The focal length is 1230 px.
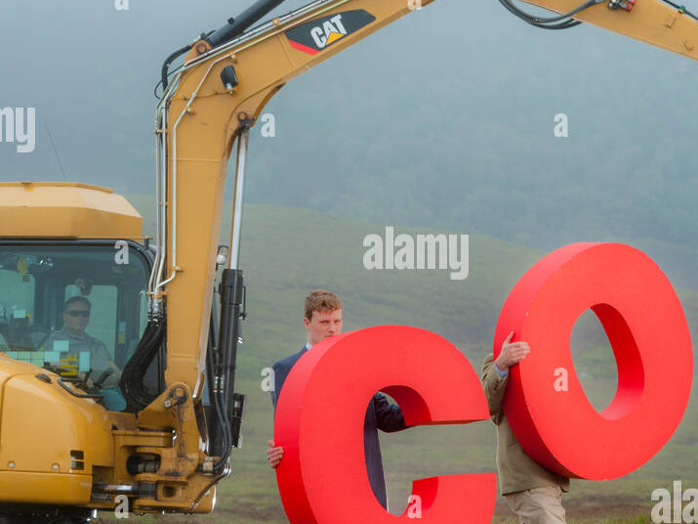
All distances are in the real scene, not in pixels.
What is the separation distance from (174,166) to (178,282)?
1024 mm

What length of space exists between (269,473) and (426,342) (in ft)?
108

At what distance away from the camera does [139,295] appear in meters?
11.9

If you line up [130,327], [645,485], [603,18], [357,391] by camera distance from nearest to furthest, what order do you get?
[357,391]
[603,18]
[130,327]
[645,485]

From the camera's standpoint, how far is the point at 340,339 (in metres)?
6.84

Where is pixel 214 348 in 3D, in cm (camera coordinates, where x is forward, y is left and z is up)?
(1125, 122, -79)

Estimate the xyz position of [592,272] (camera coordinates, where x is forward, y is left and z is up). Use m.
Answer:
(7.83, -1.56, -0.07)

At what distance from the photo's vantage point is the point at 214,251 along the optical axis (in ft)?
36.2

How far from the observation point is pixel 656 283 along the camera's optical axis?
812 centimetres

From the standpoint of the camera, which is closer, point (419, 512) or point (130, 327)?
point (419, 512)

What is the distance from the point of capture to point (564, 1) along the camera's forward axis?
1007 centimetres

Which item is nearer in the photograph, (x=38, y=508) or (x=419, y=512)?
(x=419, y=512)

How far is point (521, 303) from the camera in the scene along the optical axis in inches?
301

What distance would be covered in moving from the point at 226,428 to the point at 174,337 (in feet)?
3.12

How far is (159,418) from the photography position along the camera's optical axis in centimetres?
1134

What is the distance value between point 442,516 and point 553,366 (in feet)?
4.00

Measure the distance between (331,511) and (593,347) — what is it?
2237 inches

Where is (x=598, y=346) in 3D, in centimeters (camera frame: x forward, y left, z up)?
(6198, -1274, -430)

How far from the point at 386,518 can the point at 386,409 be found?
70cm

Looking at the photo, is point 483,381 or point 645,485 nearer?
point 483,381

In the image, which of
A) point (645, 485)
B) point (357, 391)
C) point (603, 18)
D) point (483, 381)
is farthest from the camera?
point (645, 485)

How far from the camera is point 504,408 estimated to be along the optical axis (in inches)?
308

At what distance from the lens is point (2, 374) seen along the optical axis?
10763mm
